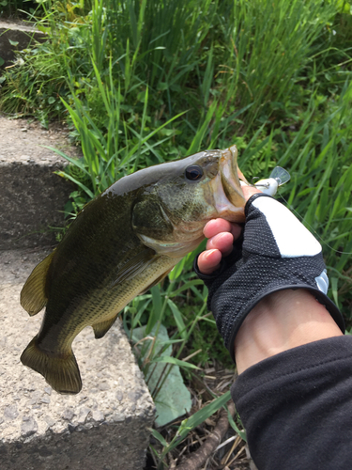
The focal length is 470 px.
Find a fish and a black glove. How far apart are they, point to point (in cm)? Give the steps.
Fish: pixel (124, 253), depth ≈ 39.1 cm
Black glove: pixel (266, 267), depth ≈ 36.6 cm
Difference across the image ≈ 11.4 cm
Depth difference = 39.1 - 36.6 = 2.5 cm
Total distance = √(difference across the image² + depth difference²) = √(11.4² + 2.5²) = 11.7 cm
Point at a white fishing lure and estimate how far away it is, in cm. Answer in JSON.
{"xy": [273, 180], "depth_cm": 43.4}
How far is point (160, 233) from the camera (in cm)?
38.8
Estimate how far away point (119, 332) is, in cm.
55.9
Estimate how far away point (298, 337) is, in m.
0.345
